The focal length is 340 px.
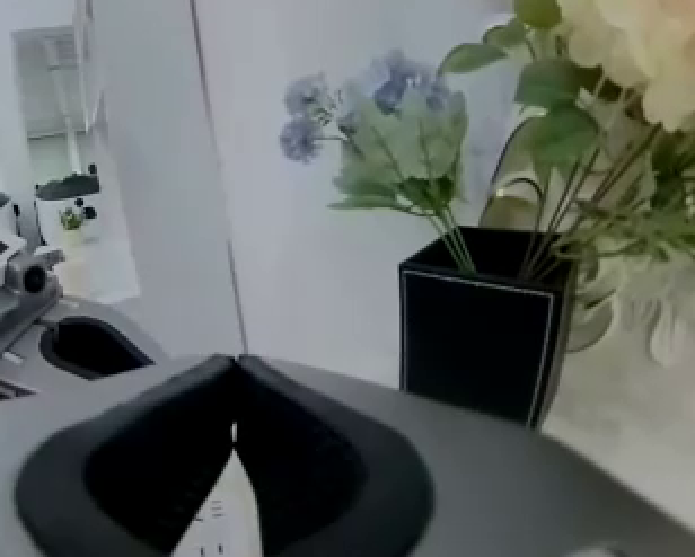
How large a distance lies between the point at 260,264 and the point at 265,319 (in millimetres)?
144

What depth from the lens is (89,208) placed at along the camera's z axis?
144.9 cm

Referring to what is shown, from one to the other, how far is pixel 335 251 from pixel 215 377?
449 mm

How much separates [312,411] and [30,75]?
4.374 meters

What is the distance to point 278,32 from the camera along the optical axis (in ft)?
1.467

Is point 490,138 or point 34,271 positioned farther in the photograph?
point 490,138

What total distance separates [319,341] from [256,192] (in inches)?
12.73

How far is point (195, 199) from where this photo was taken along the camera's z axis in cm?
76.9

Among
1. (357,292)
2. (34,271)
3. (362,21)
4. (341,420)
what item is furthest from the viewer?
(357,292)

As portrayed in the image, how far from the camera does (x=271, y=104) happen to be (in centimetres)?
53.3

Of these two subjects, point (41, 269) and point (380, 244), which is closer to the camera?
point (41, 269)

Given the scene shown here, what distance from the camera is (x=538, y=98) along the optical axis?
158mm

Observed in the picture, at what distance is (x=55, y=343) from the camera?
162 millimetres

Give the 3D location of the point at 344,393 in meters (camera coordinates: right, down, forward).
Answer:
(0.000, 0.031, 0.095)

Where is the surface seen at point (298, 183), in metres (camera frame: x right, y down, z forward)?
(-0.077, -0.156, 0.553)

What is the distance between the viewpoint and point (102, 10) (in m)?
0.474

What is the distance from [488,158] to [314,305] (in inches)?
16.70

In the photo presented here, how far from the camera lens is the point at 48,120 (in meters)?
2.487

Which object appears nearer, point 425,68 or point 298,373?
point 298,373

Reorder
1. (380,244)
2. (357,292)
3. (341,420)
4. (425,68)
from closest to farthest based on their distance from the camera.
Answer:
(341,420) → (425,68) → (380,244) → (357,292)

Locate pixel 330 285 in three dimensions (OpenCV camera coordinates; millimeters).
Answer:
(-27, 11, 577)

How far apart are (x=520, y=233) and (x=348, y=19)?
0.320 meters

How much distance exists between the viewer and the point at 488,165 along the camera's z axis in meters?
0.276
